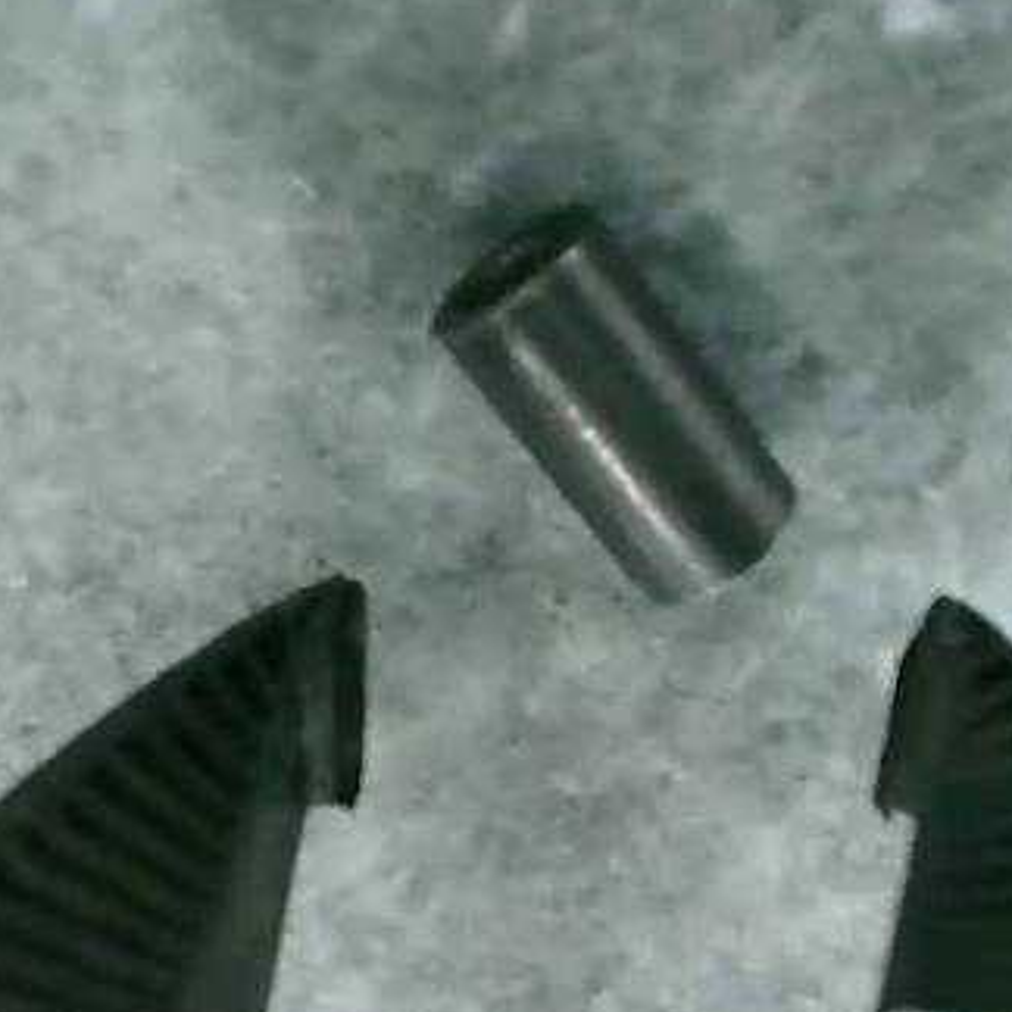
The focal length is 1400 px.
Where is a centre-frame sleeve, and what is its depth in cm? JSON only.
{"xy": [616, 407], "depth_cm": 13.3}
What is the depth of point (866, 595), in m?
0.15
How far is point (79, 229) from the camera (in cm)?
13.7
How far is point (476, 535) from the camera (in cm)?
14.6
